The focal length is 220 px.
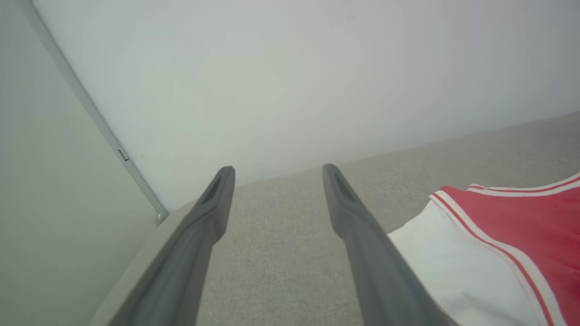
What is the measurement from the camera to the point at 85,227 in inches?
18.61

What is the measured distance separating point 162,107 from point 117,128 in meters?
0.157

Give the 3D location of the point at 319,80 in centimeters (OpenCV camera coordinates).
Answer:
(7.1, -17.8, 52.2)

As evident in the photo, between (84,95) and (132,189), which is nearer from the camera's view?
(84,95)

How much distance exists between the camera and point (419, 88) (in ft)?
1.699

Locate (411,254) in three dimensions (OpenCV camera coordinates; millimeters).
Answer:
(127, 103, 226)

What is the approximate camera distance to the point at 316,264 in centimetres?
24.9

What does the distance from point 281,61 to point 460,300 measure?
499 mm

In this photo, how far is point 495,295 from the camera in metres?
0.172

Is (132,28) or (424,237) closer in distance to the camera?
(424,237)

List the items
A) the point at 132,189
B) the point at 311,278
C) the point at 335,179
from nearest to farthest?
1. the point at 335,179
2. the point at 311,278
3. the point at 132,189

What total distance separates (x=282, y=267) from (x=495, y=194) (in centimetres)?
26.9

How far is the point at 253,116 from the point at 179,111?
0.191m

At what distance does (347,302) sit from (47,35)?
31.21 inches

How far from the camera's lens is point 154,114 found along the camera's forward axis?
571mm

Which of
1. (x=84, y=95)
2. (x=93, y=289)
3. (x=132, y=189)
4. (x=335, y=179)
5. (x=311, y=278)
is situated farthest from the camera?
(x=132, y=189)

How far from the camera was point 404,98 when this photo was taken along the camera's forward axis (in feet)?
1.737

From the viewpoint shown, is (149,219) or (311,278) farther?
(149,219)

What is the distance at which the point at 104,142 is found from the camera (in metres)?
0.566

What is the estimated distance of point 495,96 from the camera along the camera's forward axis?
0.517 m

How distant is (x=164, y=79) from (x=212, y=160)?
23.6 cm

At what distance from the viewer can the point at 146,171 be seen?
651 mm

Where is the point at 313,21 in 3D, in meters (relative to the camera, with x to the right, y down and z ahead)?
(0.052, -0.288, 0.470)
